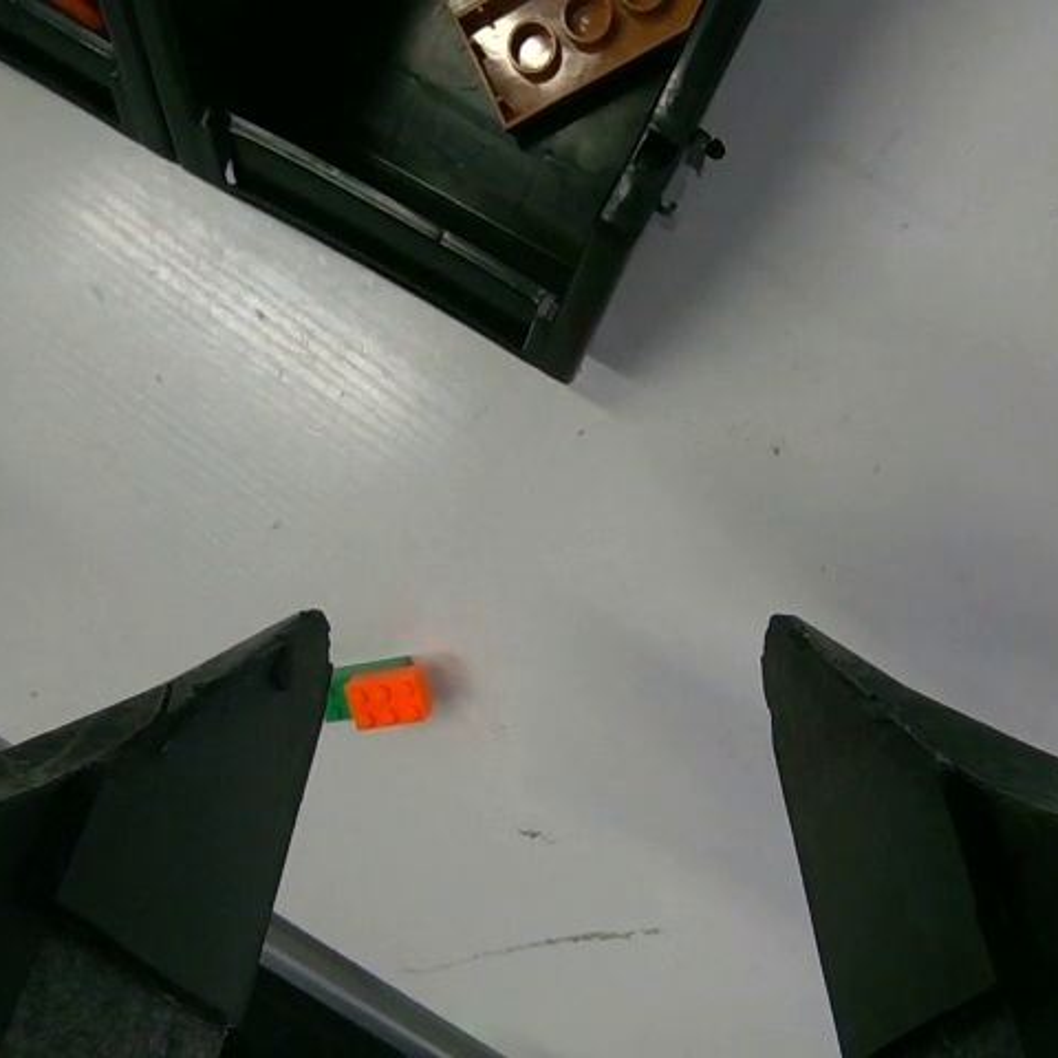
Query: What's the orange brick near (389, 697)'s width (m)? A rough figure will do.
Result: Approx. 0.02m
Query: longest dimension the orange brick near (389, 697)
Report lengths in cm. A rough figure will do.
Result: Approx. 3cm
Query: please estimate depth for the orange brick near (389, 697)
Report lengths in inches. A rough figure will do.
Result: Approx. 11in
